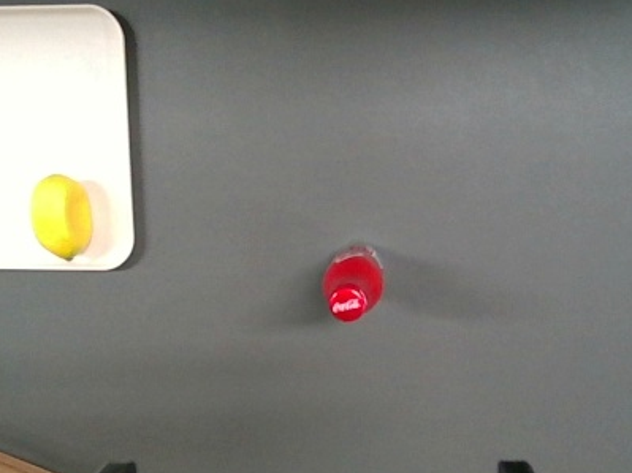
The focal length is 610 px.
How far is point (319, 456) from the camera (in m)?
0.67
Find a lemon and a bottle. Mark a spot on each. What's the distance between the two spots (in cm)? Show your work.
Lemon: pixel (62, 211), depth: about 58.9 cm
Bottle: pixel (354, 277), depth: about 52.6 cm
Offset in the image plane: about 28.9 cm
Depth offset = 58.9 - 52.6 = 6.3 cm
Straight-line distance = sqrt(offset in the image plane^2 + depth offset^2) = sqrt(28.9^2 + 6.3^2) = 29.6 cm
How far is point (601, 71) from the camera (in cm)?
59.1
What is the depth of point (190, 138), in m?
0.62
